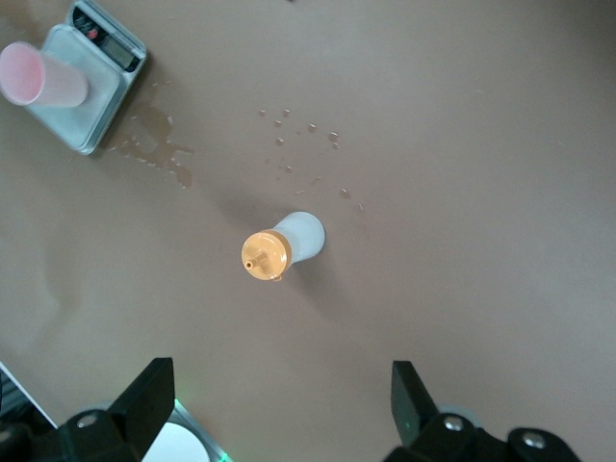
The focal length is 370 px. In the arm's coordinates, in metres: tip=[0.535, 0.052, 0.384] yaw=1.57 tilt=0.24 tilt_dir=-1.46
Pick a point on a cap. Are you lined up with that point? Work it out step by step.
Cap: at (266, 250)
Where the gripper would land: (364, 236)
Gap right in the picture ≈ -0.090 m
Gap up in the picture ≈ 0.007 m, ignoring height (the point only appears below the landing spot because of the viewpoint)
Picture right, in the arm's axes = (cos(yaw), sin(yaw)) = (cos(1.57), sin(1.57)) = (0.001, 1.000)
Picture up, in the arm's axes = (-sin(yaw), cos(yaw)) = (-1.000, 0.001)
Move = gap right · picture right + gap up · picture up = -0.090 · (0.001, 1.000) + 0.007 · (-1.000, 0.001) = (-0.007, -0.090) m
Target = tip + move = (0.535, 0.052) + (-0.007, -0.090) = (0.528, -0.038) m
Length of the move = √((-0.007)² + (-0.090)²) = 0.090 m
Lined up (within 0.02 m)? 0.090 ≥ 0.02, so no
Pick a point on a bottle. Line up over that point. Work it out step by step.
Bottle: at (295, 240)
Where the gripper would land: (364, 236)
Gap right in the picture ≈ -0.071 m
Gap up in the picture ≈ 0.010 m
Picture right, in the arm's axes = (cos(yaw), sin(yaw)) = (cos(1.57), sin(1.57)) = (0.001, 1.000)
Picture up, in the arm's axes = (-sin(yaw), cos(yaw)) = (-1.000, 0.001)
Move = gap right · picture right + gap up · picture up = -0.071 · (0.001, 1.000) + 0.010 · (-1.000, 0.001) = (-0.010, -0.071) m
Target = tip + move = (0.535, 0.052) + (-0.010, -0.071) = (0.525, -0.019) m
Length of the move = √((-0.010)² + (-0.071)²) = 0.072 m
Lined up to begin with (within 0.02 m)? 0.072 ≥ 0.02, so no
